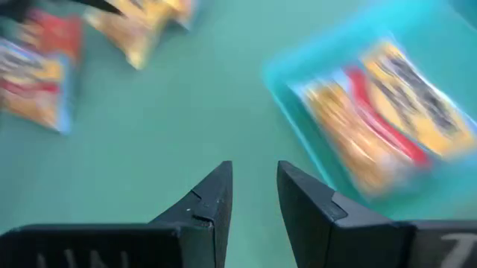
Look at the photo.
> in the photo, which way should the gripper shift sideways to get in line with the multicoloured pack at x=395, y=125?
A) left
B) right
B) right
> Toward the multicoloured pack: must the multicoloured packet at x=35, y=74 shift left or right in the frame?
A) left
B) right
B) right
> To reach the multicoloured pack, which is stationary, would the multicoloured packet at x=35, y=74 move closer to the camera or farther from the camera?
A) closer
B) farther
A) closer
